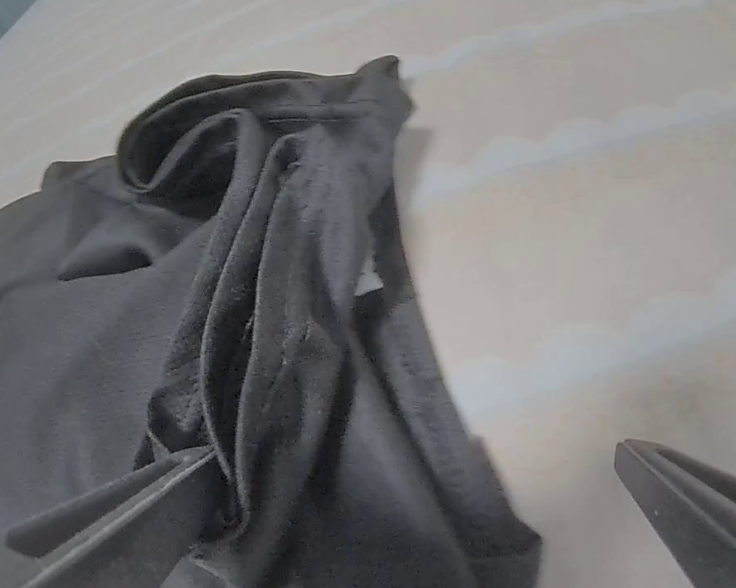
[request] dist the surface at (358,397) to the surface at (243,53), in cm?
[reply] 23.2
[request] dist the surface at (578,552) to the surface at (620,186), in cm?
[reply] 11.0
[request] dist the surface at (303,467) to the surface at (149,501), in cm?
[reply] 3.9
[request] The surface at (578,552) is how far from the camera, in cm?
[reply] 8.6
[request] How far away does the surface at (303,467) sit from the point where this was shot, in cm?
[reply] 10.3
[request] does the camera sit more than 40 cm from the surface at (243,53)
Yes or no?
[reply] no
